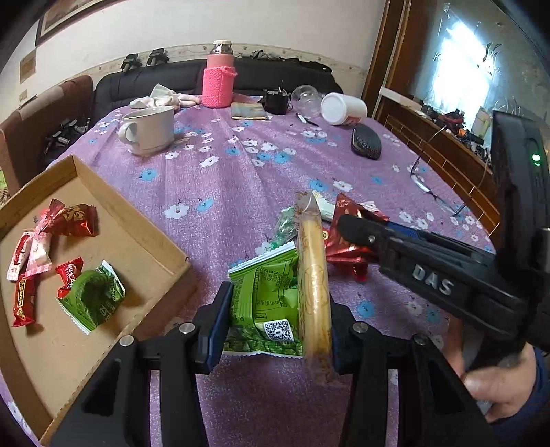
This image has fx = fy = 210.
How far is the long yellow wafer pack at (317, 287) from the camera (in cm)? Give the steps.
Physical span: about 1.3 cm
Edge pixels: (298, 289), (328, 287)
Apparent span = sqrt((328 - 298)^2 + (289 - 287)^2) = 30 px
Depth = focal length * physical span / apparent span = 210 * 1.3 / 30 = 9.1 cm
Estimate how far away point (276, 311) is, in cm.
9.5
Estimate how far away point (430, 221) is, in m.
0.271
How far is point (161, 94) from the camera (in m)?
0.441
